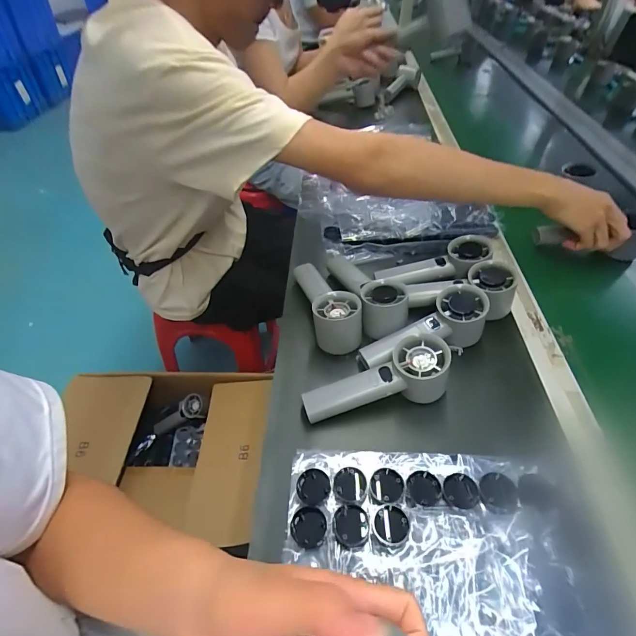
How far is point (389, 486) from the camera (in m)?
0.327
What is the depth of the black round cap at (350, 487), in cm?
33.4
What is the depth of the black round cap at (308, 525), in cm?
31.8
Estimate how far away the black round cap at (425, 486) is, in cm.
33.0
